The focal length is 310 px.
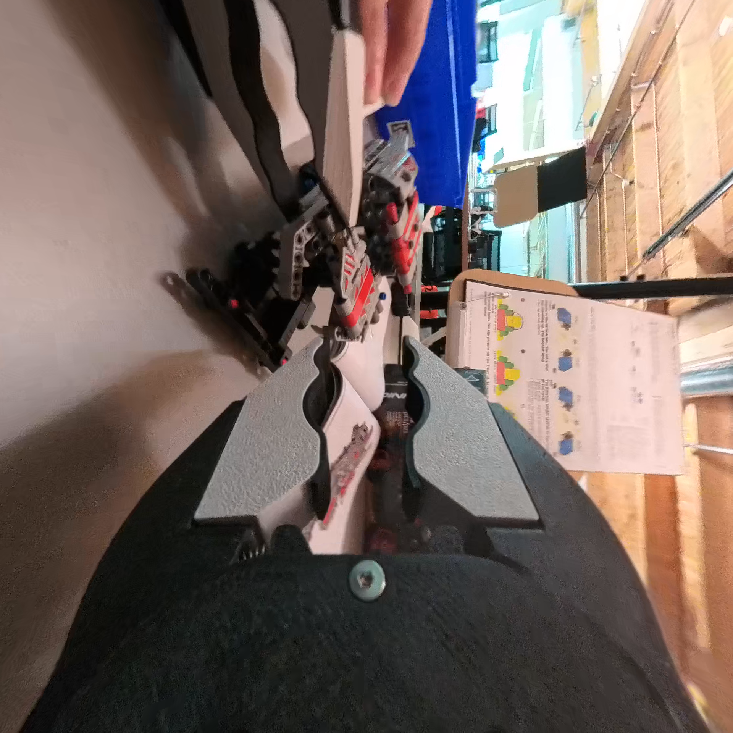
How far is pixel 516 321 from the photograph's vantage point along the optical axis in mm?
498

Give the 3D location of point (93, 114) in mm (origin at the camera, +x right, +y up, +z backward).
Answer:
(-96, 89, -108)

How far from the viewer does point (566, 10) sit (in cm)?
478.0

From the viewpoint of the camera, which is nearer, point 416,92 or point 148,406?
point 148,406

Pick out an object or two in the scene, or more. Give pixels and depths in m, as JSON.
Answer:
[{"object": "instruction sheet", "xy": [575, 380], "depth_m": 0.500}]

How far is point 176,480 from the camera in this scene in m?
0.069

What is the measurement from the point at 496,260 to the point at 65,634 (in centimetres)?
280.3

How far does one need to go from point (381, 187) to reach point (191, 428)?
156 mm

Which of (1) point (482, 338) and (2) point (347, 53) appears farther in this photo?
(1) point (482, 338)

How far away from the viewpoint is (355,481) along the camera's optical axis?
33.3cm

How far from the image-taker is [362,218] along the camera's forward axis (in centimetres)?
16.0

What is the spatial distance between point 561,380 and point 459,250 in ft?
5.021

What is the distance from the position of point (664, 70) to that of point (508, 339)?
23.496 feet

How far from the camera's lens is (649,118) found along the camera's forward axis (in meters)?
4.889

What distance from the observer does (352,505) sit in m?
0.343

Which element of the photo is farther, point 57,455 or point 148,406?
point 148,406

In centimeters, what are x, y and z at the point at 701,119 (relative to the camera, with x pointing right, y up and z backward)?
(410.0, 302.4, -376.8)

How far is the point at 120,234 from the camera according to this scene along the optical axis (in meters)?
0.117
